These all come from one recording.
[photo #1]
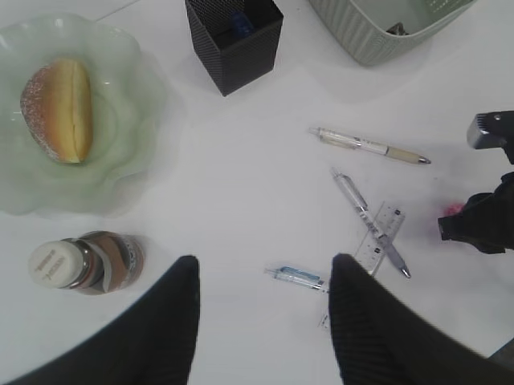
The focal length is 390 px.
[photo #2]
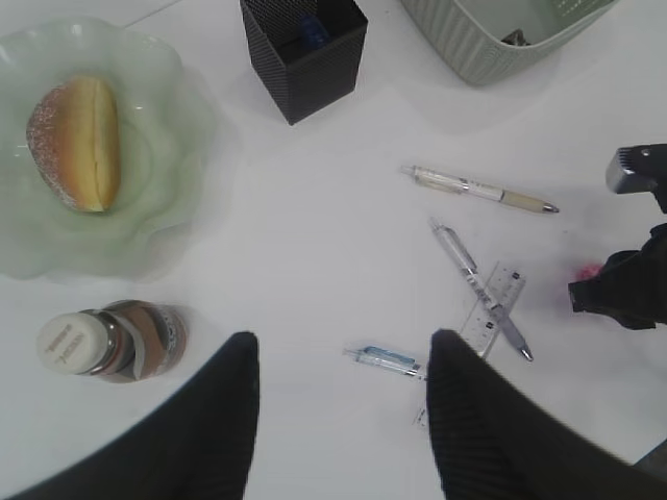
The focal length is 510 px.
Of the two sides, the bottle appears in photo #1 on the left.
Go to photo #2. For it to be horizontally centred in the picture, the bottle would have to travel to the right.
